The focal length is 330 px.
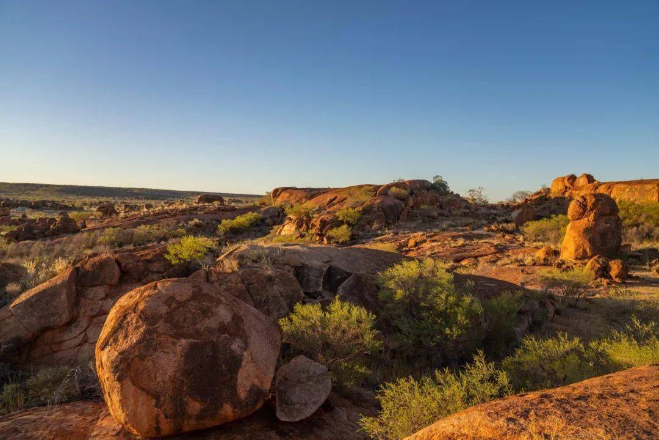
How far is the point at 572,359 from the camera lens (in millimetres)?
4195

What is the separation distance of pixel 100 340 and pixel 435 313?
5.13 metres

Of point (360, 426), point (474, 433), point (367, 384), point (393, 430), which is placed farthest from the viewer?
point (367, 384)

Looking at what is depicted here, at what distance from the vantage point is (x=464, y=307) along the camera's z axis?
5855 millimetres

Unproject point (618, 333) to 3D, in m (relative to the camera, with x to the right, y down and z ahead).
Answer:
(5.42, 2.14, 6.11)

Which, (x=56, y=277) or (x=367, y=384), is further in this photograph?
(x=56, y=277)

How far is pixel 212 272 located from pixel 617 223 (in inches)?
592

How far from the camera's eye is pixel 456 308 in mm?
5816

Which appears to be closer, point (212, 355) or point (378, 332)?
point (212, 355)

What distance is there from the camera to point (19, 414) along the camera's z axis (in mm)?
3895

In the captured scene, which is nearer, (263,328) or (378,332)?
(263,328)

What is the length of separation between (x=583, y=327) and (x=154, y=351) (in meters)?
8.77

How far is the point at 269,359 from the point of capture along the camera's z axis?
3.96m

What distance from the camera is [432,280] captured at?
6668 millimetres

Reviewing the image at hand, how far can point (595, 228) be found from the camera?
1250 cm

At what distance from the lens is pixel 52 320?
5727 mm

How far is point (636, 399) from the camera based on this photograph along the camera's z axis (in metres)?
2.30

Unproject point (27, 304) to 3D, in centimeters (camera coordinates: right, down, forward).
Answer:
(-537, 149, 577)

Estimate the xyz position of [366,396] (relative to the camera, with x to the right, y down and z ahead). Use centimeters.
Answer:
(53, 255, 469)

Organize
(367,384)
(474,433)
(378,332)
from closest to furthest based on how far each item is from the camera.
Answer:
(474,433) → (367,384) → (378,332)

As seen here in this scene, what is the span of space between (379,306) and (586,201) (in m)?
11.2

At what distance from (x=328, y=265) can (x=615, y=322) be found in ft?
23.3

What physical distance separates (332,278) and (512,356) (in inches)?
158
